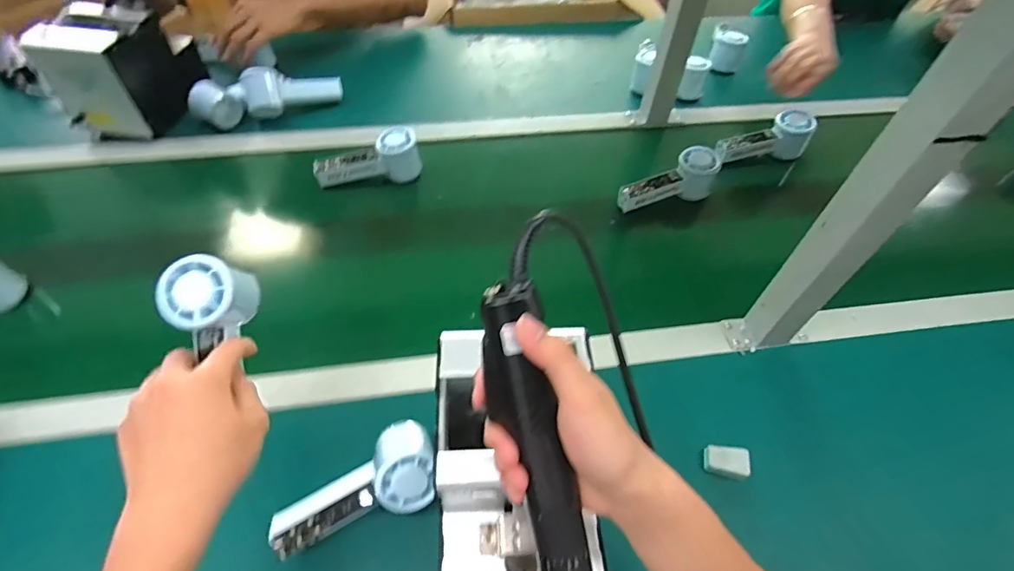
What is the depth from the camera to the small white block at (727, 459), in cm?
48.3
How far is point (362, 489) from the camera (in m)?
0.410
